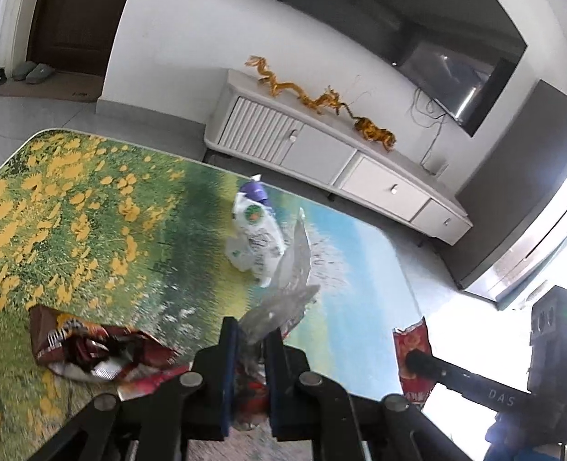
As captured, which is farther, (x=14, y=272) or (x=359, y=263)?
(x=359, y=263)

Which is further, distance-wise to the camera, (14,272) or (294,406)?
(14,272)

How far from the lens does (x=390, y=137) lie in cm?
135.5

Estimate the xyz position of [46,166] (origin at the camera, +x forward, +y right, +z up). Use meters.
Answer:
(0.228, -0.263, 0.080)

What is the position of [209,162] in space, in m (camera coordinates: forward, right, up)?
(1.227, -0.330, 0.313)

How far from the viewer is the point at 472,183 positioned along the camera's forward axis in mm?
1801

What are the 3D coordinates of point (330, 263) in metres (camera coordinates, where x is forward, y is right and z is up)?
(0.344, 0.058, -0.040)

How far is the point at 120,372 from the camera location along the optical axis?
0.135 meters

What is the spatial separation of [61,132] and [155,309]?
293mm

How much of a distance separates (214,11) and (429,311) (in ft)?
5.857

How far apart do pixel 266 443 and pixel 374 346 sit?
0.168 metres

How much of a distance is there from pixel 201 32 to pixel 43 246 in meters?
1.224

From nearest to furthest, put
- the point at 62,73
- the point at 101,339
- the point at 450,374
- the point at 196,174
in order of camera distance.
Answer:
the point at 101,339 < the point at 450,374 < the point at 196,174 < the point at 62,73

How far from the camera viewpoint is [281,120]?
42.26 inches

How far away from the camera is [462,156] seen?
5.499 feet

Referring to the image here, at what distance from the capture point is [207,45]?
103.7 cm

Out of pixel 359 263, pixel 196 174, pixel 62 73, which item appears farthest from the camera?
pixel 62 73

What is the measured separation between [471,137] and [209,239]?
1.885 m

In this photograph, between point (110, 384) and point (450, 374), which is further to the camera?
point (450, 374)

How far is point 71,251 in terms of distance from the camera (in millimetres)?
187

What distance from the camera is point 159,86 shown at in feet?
3.727

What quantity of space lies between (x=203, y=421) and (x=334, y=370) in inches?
8.11

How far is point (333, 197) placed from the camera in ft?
5.147
